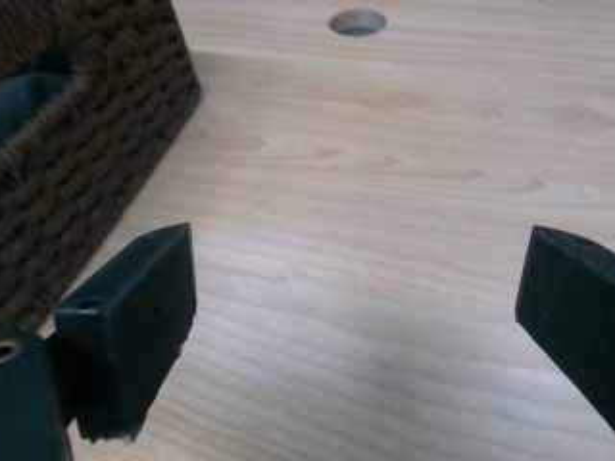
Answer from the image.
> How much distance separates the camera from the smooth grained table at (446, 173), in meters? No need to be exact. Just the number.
0.24
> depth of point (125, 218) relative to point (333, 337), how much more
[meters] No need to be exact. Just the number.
0.05
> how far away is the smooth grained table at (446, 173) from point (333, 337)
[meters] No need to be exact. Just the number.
0.12
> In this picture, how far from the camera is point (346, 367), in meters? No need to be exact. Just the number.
0.18
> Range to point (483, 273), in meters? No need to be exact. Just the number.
0.20
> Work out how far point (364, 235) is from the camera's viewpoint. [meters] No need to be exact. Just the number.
0.22
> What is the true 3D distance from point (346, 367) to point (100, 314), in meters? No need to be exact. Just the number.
0.14
